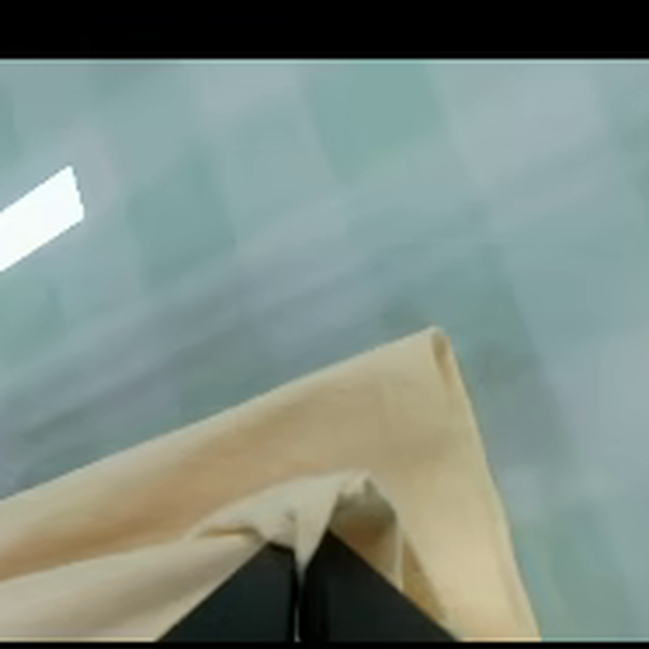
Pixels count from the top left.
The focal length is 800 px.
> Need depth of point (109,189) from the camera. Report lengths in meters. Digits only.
0.308
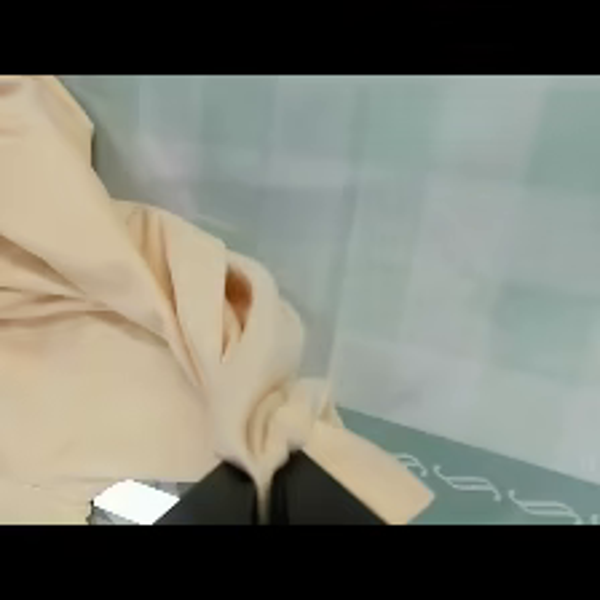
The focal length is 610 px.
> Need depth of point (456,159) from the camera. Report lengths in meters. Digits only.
0.265
